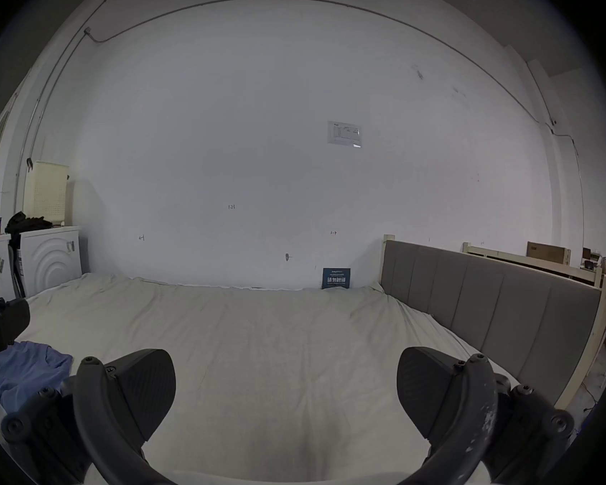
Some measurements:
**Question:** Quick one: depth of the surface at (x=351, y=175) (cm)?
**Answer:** About 121.5 centimeters from the camera.

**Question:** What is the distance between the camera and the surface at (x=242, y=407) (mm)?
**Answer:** It's 313 millimeters away.

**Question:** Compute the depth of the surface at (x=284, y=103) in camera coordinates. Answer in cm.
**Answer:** The depth is 111.3 centimeters.

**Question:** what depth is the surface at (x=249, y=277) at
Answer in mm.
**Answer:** It's roughly 1186 millimeters from the lens.

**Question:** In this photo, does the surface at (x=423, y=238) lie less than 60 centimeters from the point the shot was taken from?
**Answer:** No

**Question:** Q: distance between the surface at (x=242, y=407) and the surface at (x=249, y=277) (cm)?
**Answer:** They're about 90.5 centimeters apart.

